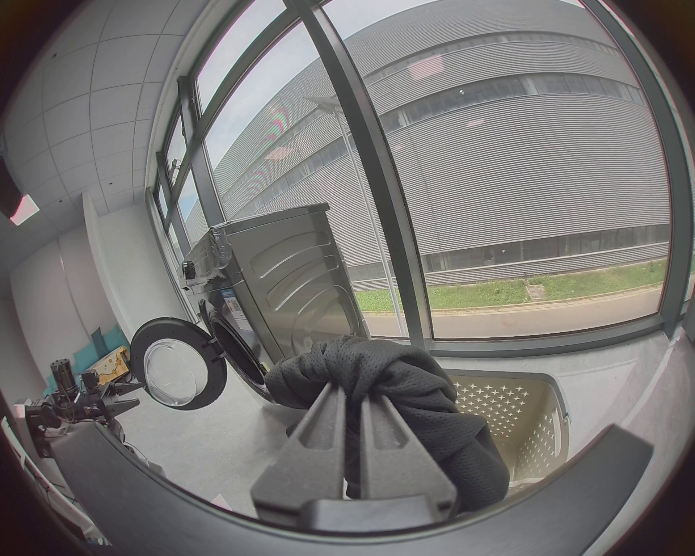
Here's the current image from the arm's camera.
Question: What's the range from the camera to the spot at pixel [387, 300]?
a) 140.6 cm
b) 94.3 cm
Answer: b

Question: What's the range from the camera to the spot at pixel [394, 279]?
a) 47.5 cm
b) 161.5 cm
c) 87.6 cm
d) 25.8 cm
Answer: c

Question: What's the range from the camera to the spot at pixel [256, 383]?
a) 41.3 cm
b) 63.1 cm
Answer: b

Question: What's the range from the camera to the spot at pixel [207, 212]?
a) 431.9 cm
b) 242.3 cm
c) 135.9 cm
Answer: c

